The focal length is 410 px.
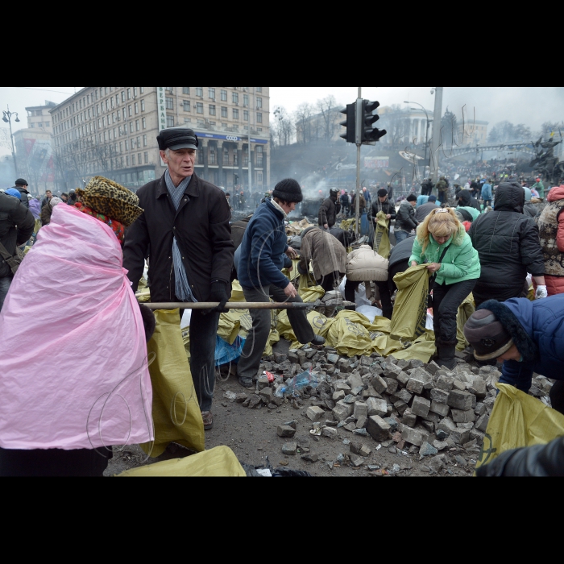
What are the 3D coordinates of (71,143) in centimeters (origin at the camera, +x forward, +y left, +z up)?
(4606, 2361, 1557)

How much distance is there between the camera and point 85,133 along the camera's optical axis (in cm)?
4553

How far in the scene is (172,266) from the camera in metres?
2.83

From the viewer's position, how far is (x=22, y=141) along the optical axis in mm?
25797

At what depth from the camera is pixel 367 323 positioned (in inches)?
199

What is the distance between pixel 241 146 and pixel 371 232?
48.9 m

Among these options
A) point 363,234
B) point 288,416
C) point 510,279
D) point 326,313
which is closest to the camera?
point 288,416

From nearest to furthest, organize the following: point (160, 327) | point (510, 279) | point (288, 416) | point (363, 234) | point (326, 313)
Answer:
point (160, 327) < point (288, 416) < point (510, 279) < point (326, 313) < point (363, 234)

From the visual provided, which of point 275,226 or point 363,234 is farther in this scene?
point 363,234

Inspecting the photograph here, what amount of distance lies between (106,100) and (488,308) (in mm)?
52572

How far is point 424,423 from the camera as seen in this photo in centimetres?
323

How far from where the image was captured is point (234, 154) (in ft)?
185

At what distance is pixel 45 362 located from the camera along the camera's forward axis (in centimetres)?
162

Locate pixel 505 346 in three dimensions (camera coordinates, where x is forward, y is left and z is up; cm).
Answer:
(196, -107, -31)

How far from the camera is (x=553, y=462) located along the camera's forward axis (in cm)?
121

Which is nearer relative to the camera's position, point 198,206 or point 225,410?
point 198,206

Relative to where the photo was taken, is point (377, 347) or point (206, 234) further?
point (377, 347)

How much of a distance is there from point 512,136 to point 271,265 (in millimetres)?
41615

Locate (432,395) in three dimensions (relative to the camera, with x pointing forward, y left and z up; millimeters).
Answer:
(3287, -1201, -905)

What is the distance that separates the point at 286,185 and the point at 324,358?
6.19 feet

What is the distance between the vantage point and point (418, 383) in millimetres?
3352

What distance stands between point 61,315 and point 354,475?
213cm

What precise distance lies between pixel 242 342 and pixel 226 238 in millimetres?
1629
